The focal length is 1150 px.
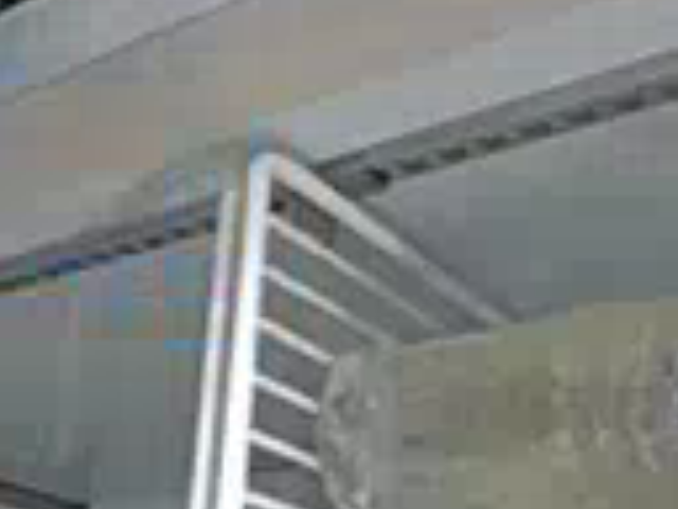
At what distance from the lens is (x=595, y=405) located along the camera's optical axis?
0.303 m

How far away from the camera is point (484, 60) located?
31.8 cm

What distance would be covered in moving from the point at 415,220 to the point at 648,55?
116 millimetres

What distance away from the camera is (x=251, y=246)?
335mm

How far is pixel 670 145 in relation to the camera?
35.2 centimetres

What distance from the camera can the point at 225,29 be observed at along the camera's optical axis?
31.2cm

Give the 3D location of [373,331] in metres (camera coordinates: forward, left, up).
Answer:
(0.388, -0.011, -0.025)

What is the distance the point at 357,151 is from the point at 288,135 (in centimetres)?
2.3

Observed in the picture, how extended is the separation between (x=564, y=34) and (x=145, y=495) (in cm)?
58.1

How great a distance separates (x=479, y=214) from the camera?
39.7 cm

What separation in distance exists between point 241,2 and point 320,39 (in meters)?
0.025

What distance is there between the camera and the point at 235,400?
313 millimetres

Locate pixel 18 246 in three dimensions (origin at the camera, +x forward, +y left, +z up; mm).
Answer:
(441, 125, 3)

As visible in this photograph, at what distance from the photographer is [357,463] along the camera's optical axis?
1.130 ft

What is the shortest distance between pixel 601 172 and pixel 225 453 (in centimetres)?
15.0

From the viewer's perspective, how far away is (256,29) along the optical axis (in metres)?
0.311

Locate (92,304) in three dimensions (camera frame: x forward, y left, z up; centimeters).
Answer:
(48.8, 10.6, -2.1)
